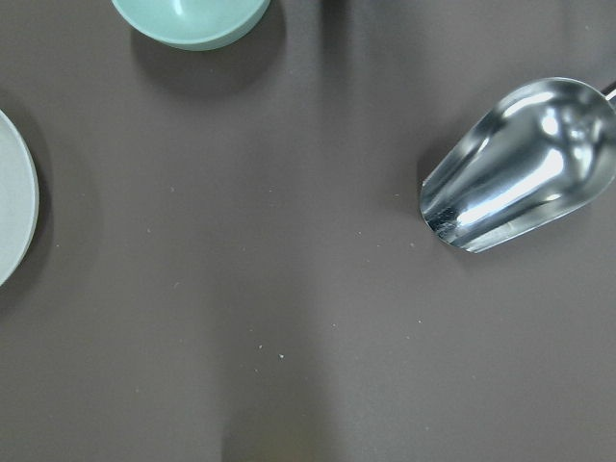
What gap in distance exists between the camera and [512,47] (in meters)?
0.364

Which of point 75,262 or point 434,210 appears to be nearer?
point 434,210

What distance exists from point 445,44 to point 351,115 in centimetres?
9.6

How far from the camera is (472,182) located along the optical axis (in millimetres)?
344

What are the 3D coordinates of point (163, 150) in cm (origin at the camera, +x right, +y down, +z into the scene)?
(-12.6, -6.8, 38.4)

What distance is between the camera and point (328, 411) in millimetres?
373

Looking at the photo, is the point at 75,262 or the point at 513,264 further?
the point at 75,262

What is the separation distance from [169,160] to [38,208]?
11.6cm

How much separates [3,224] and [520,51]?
465 mm

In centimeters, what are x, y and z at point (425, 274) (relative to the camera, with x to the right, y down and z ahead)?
(9.6, 3.7, 36.8)

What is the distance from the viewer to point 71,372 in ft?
1.274

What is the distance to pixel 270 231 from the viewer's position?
37.7 cm

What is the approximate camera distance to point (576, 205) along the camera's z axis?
328 mm

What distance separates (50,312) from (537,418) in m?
0.422

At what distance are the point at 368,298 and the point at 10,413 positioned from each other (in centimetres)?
33.2

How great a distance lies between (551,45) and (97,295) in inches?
17.13

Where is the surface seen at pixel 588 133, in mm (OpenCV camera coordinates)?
(206, -71, 328)

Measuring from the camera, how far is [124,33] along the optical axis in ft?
1.271

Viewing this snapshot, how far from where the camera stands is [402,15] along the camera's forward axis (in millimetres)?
371

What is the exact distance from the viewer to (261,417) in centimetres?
37.7
